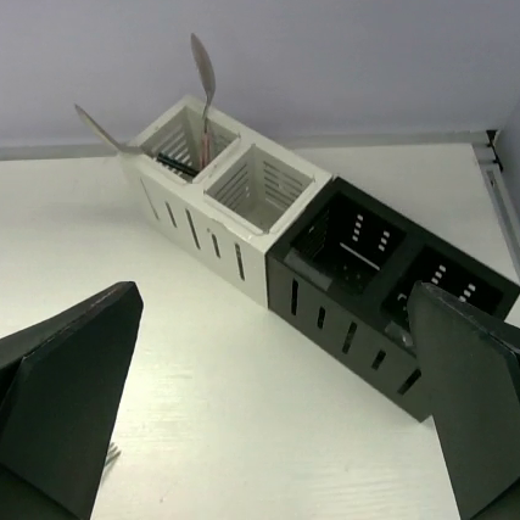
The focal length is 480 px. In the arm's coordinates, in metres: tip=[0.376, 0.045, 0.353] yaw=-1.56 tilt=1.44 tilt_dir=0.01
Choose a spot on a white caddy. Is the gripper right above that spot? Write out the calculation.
White caddy: pixel (214, 197)
Where the gripper would land: (275, 459)
Offset right in the picture ≈ -0.060 m
Offset up in the picture ≈ 0.218 m
Picture right, in the arm's axes = (cos(yaw), sin(yaw)) = (cos(-1.56), sin(-1.56)) = (0.011, -1.000)
Picture up, in the arm's axes = (-sin(yaw), cos(yaw)) = (1.000, 0.011)
Move = offset right × picture right + offset up × picture up = -0.060 × (0.011, -1.000) + 0.218 × (1.000, 0.011) = (0.217, 0.062) m
Goal = tip + move = (0.376, 0.045) + (0.217, 0.062) = (0.593, 0.107) m
Length of the move = √(0.217² + 0.062²) = 0.226 m
Lined up (within 0.02 m)? 0.226 ≥ 0.02, so no
